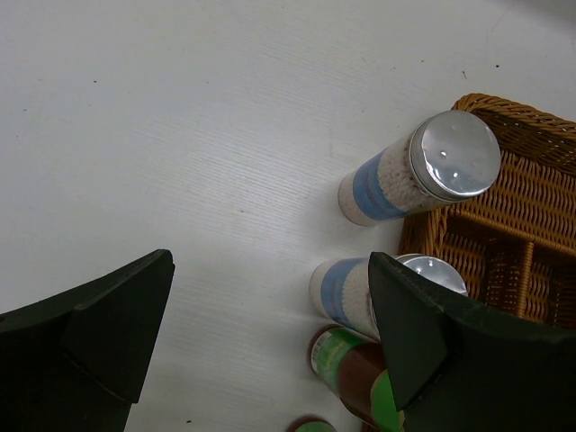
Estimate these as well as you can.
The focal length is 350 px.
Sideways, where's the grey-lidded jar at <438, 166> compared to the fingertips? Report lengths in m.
Should be 0.101 m to the right.

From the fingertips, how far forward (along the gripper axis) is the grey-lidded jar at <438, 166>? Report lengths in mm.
About 80 mm along the axis.

